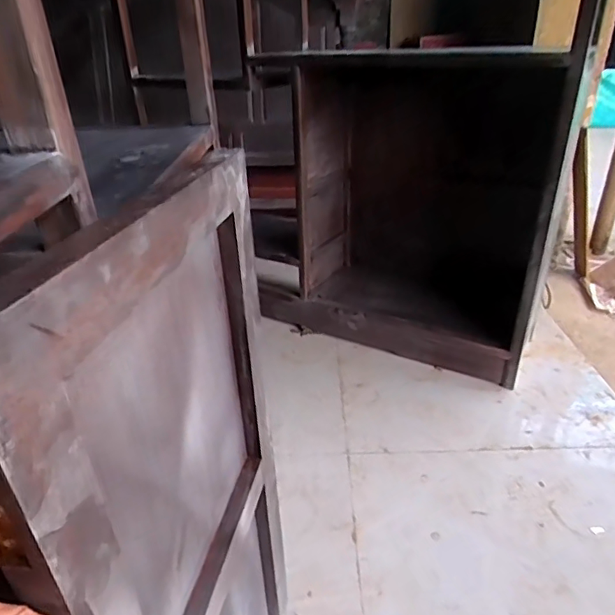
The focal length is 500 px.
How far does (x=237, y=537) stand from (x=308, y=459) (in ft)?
2.530

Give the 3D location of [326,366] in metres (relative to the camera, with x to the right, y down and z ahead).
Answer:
(0.061, 0.188, 1.583)

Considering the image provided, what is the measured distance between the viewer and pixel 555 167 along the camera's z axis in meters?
1.130

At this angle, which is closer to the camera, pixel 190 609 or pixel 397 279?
pixel 190 609

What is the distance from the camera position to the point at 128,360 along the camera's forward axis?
0.318 metres

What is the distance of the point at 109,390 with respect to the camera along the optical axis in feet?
0.975

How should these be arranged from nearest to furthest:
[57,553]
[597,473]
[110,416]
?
[57,553]
[110,416]
[597,473]

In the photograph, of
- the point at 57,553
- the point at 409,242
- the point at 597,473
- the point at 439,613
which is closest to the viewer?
the point at 57,553

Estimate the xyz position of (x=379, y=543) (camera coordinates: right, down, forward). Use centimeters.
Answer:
(15.0, 49.2, 103.6)

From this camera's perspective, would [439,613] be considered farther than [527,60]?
No

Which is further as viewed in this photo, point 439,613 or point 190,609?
point 439,613

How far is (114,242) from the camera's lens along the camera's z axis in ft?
0.872

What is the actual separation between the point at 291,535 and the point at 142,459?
0.844 metres

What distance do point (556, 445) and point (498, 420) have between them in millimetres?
151

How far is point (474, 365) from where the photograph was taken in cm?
147.8

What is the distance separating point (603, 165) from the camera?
2.391m

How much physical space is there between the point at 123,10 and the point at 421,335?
137.5cm

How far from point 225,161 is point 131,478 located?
0.835ft

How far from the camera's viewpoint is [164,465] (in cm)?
37.9

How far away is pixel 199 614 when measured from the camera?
427mm

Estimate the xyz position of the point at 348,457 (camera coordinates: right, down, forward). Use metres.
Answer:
(0.103, 0.377, 1.248)

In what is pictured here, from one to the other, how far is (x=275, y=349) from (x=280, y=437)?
44.2 cm

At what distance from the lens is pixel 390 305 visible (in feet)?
5.027
